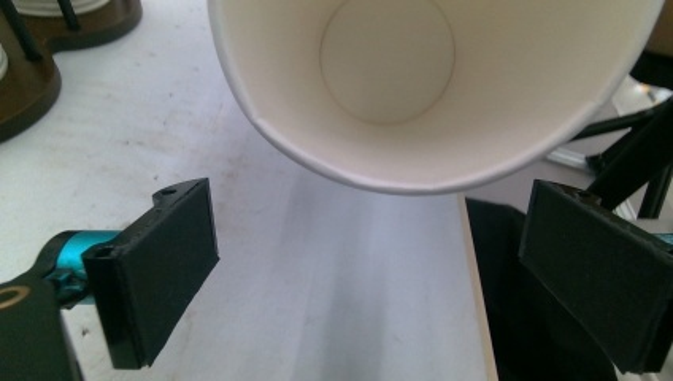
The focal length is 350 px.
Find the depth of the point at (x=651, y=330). about 6.1 centimetres
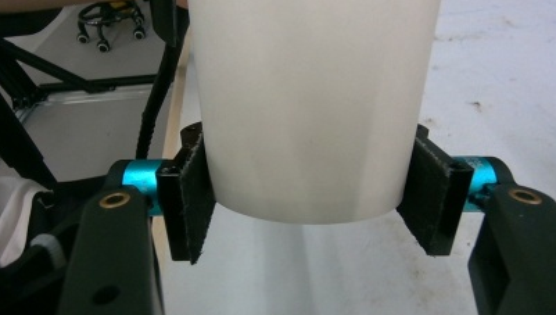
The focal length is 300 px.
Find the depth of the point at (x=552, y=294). about 4.8 centimetres
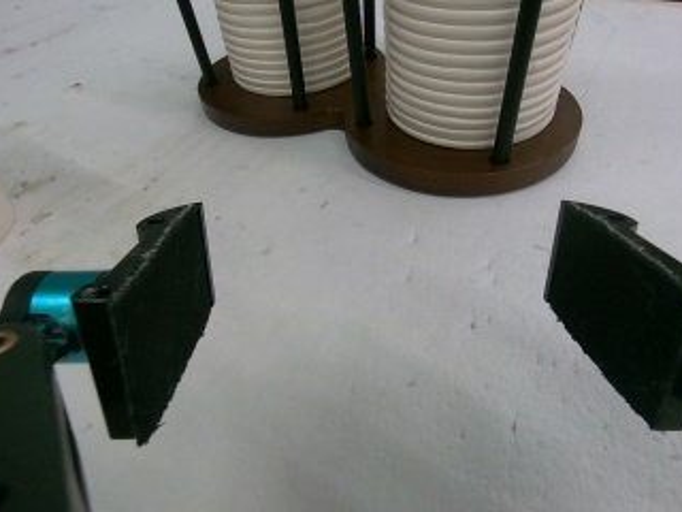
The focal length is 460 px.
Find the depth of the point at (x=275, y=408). about 13.1 centimetres
